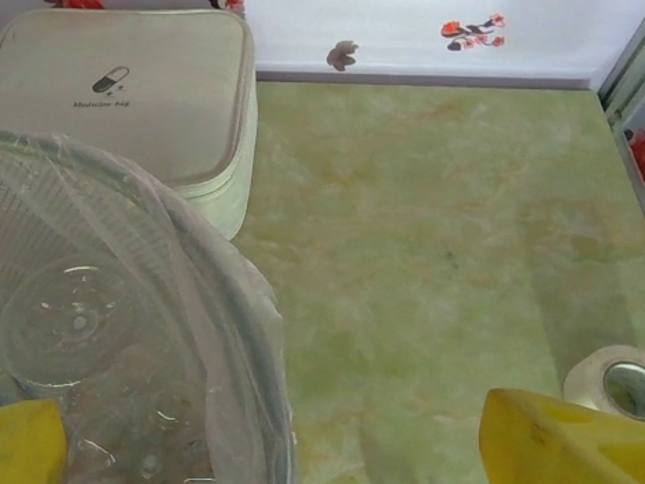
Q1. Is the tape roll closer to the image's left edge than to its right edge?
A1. no

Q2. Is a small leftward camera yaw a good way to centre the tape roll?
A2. no

